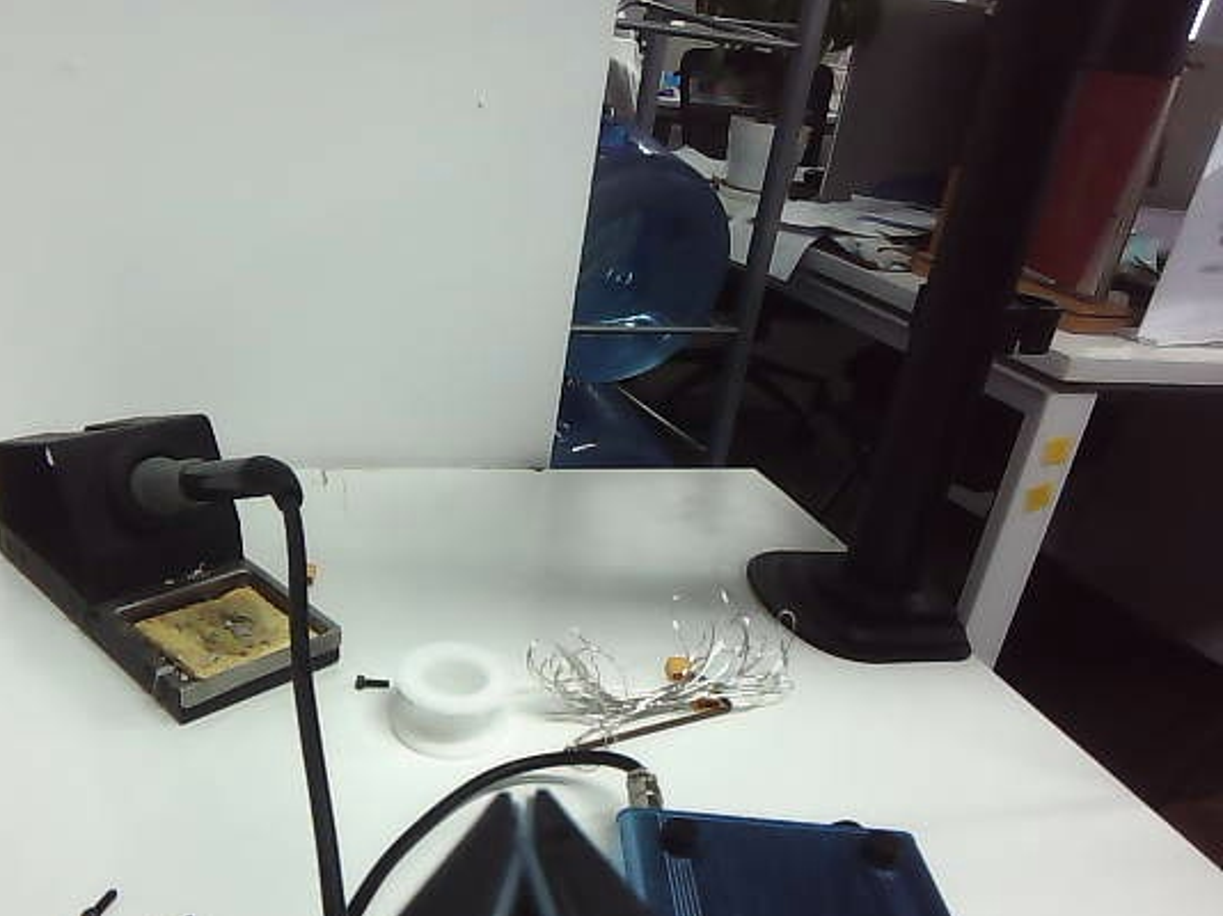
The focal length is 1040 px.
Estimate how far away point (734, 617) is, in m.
0.51
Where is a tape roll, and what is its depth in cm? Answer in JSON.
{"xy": [447, 708], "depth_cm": 39.1}
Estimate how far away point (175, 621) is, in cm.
42.8
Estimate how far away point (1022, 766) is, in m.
0.42
